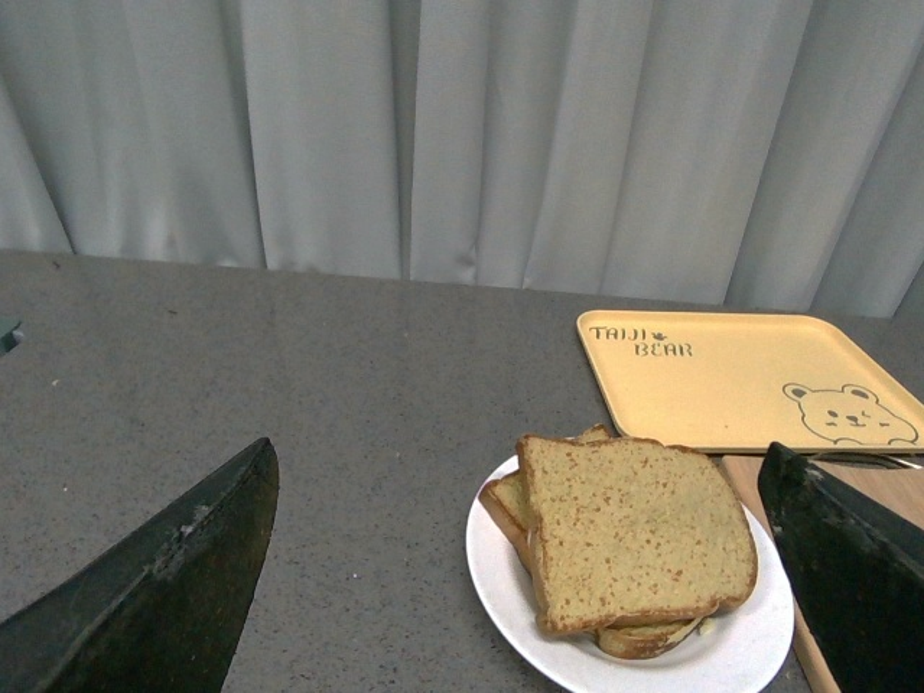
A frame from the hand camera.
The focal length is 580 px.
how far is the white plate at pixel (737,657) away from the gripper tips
299 mm.
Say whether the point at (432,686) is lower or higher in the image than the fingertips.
Lower.
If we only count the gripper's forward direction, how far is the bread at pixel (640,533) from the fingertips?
163 mm.
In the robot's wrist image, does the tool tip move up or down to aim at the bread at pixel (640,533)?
Down.
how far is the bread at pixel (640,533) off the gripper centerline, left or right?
Right: 96 mm.
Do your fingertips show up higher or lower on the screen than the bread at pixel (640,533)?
Higher.
